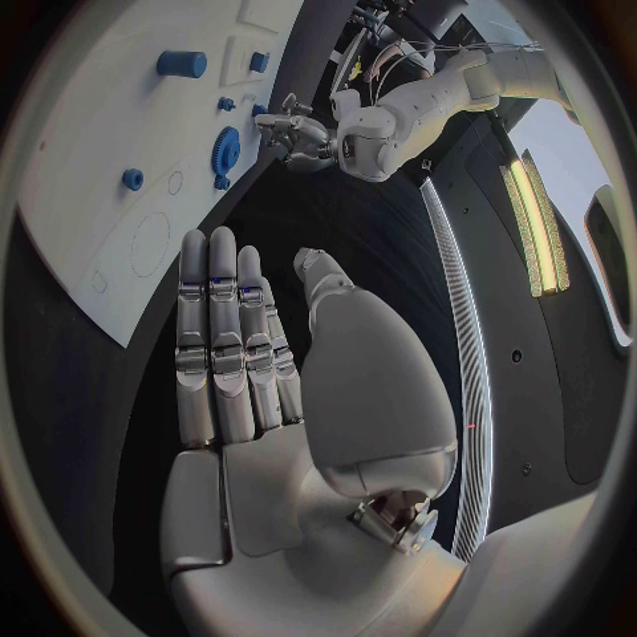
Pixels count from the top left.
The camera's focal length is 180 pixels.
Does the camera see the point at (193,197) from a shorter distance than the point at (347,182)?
yep
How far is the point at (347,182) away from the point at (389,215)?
0.46 m
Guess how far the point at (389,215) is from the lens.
1.44 m
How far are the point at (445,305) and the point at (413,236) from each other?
0.61 m
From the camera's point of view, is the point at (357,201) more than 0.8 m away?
yep
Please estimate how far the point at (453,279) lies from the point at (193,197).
1.97 m
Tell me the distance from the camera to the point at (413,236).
1.52 m
